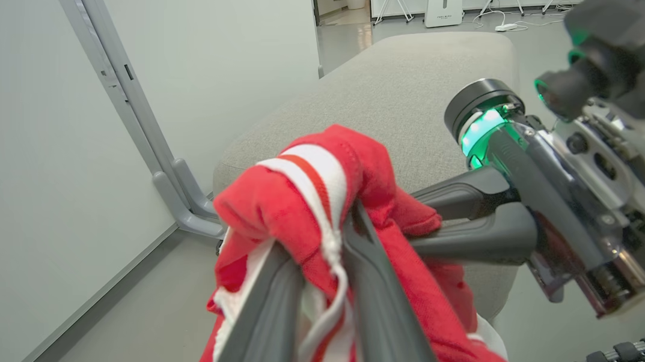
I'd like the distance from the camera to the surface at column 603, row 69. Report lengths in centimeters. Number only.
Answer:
8.1
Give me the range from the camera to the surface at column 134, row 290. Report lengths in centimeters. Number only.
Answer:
73.7
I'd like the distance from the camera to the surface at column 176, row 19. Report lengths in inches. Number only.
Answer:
29.7
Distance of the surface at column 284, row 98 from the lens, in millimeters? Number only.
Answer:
1246
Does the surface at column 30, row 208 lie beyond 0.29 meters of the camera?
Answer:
Yes
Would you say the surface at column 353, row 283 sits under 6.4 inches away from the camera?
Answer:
Yes
